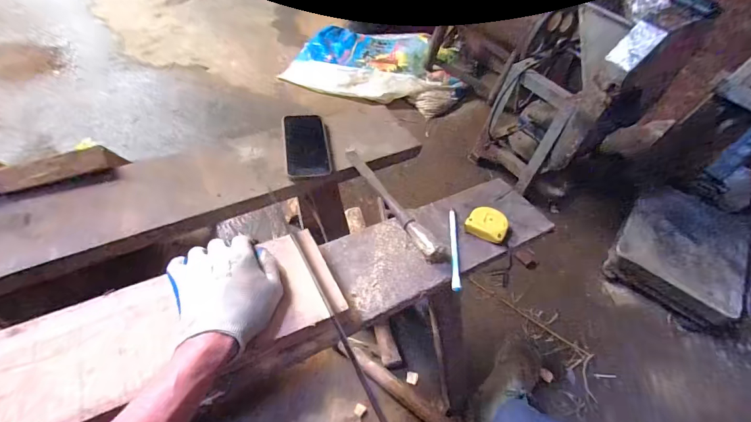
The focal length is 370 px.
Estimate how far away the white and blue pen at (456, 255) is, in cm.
54.4
